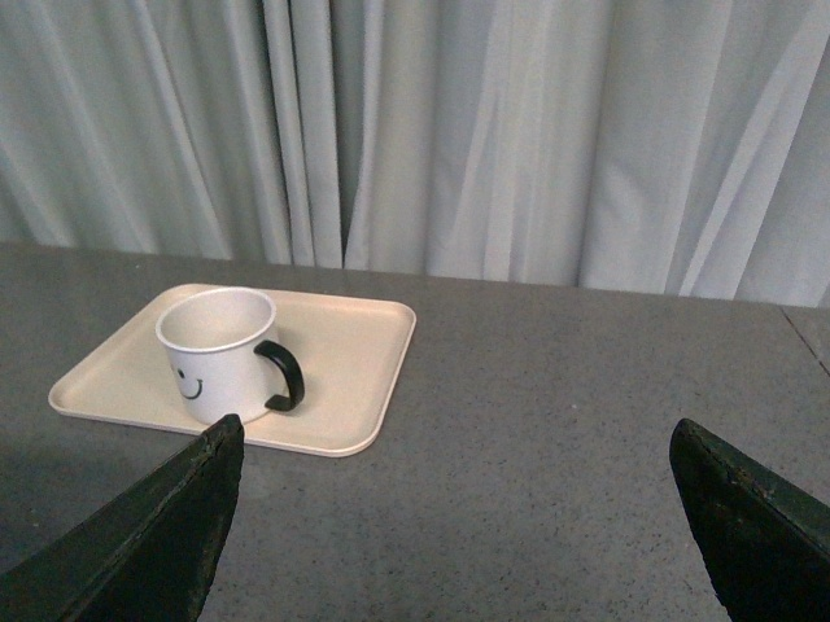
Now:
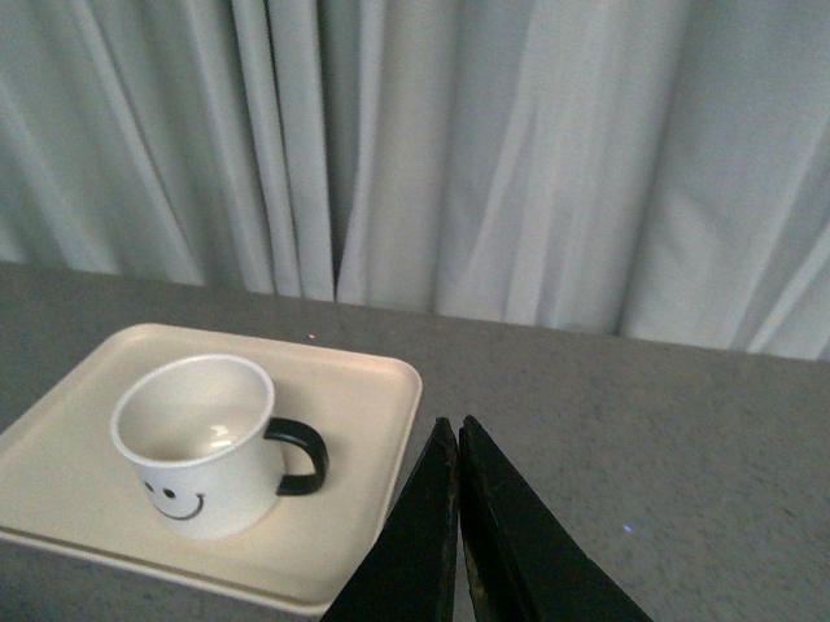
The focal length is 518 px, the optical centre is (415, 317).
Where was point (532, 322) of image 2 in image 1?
[506, 278]
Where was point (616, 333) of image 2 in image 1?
[576, 285]
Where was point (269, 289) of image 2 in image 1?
[287, 261]
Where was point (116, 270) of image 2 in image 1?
[157, 251]
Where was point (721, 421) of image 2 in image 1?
[653, 341]
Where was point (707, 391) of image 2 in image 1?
[644, 322]
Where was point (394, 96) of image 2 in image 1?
[390, 95]
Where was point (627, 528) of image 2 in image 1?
[574, 405]
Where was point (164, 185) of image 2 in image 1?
[203, 174]
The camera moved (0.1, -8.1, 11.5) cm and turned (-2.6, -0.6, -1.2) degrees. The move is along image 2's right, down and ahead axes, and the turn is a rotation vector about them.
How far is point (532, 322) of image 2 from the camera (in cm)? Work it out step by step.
Match in image 1: (506, 278)
Lens distortion: small
Corrected for the turn = (506, 278) rotated by (2.6, 0.6, 1.2) degrees = (513, 256)
Disparity in y = 256 − 322 = -66 px
Pixels from centre = 256 − 317 = -61 px
Depth = (focal length × move down − pixels from centre × move ahead) / disparity = (518 × (-8.1) − (-61) × 11.5) / (-66) = (-4195.8 − (-701.5)) / (-66) = -3494.3 / (-66) = 52.9 cm
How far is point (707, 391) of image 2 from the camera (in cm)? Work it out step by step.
Match in image 1: (644, 322)
Lens distortion: small
Corrected for the turn = (644, 322) rotated by (2.6, 0.6, 1.2) degrees = (651, 303)
Disparity in y = 303 − 391 = -88 px
Pixels from centre = 303 − 317 = -14 px
Depth = (focal length × move down − pixels from centre × move ahead) / disparity = (518 × (-8.1) − (-14) × 11.5) / (-88) = (-4195.8 − (-161)) / (-88) = -4034.8 / (-88) = 45.9 cm
